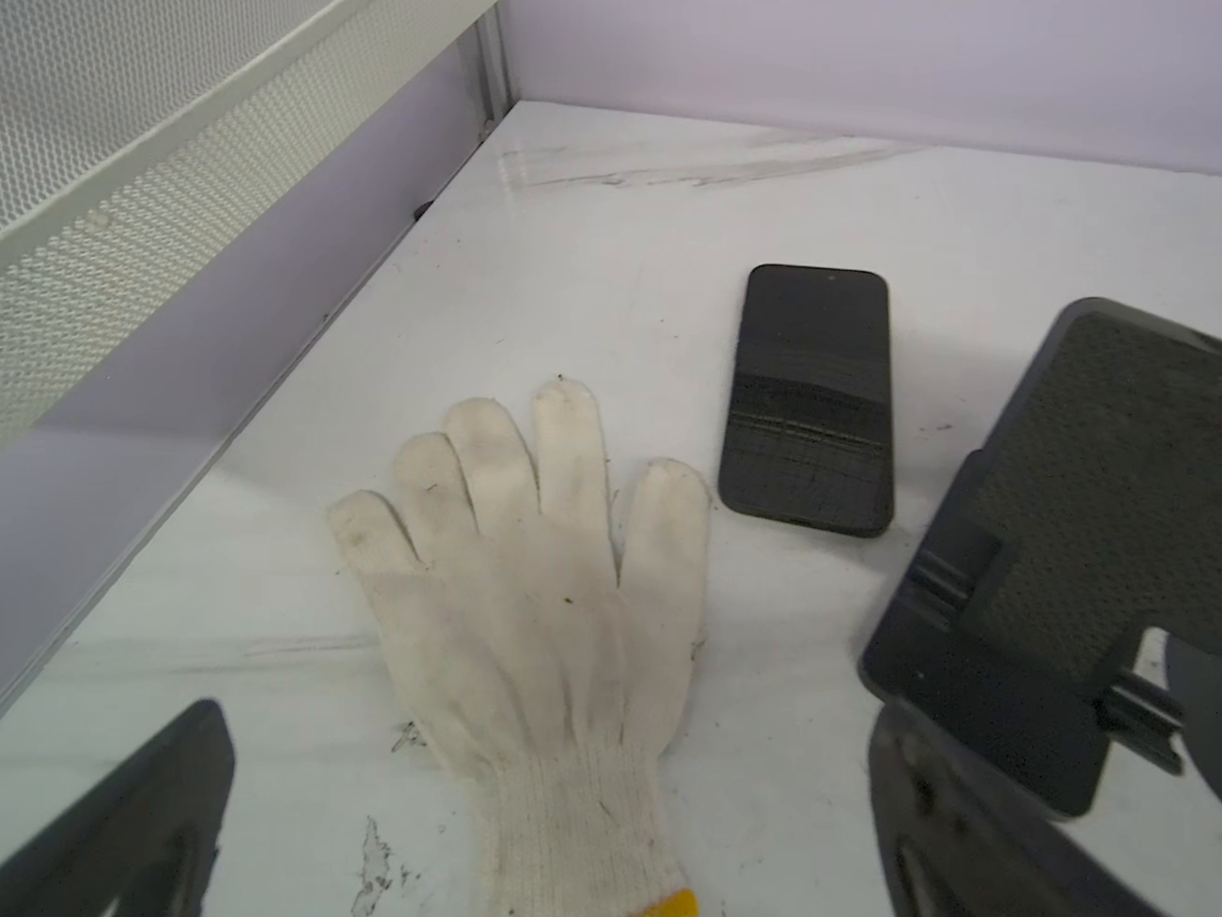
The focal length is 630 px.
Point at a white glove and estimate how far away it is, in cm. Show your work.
Position in the image: (527, 652)
Opposite edges: (413, 722), (704, 622)
Size in the image = sqrt((704 - 413)^2 + (722 - 622)^2) = 308 px
True size: about 11.4 cm
Distance from the camera = focal length * true size / size in the image = 630 * 11.4 / 308 = 23.3 cm
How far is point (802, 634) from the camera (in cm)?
24.2
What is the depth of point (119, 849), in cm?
7.1
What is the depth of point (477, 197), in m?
0.45
